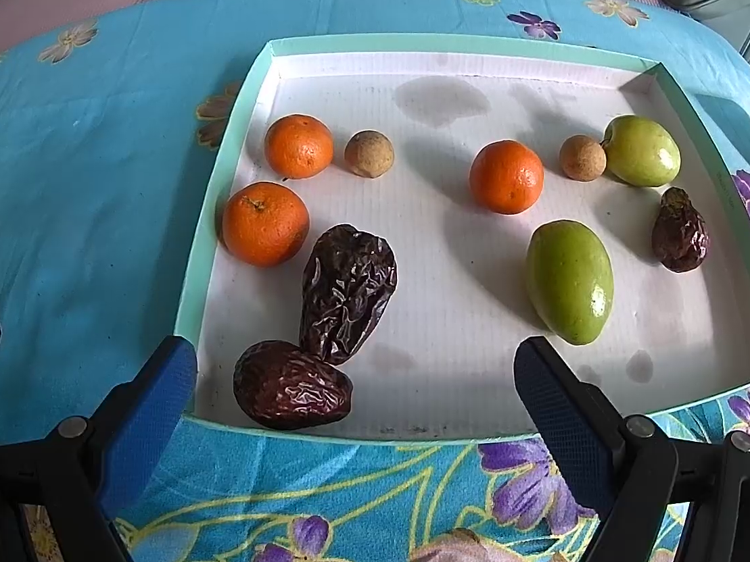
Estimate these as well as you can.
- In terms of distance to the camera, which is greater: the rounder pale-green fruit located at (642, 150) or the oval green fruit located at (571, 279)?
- My answer is the rounder pale-green fruit.
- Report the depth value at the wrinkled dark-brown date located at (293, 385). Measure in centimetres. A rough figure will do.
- Maybe 14 cm.
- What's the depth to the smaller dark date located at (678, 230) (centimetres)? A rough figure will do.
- Its depth is about 16 cm.
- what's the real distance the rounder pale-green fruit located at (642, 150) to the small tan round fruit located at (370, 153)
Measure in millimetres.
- It's about 147 mm.
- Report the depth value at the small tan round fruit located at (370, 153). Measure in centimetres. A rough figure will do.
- It's 20 cm away.
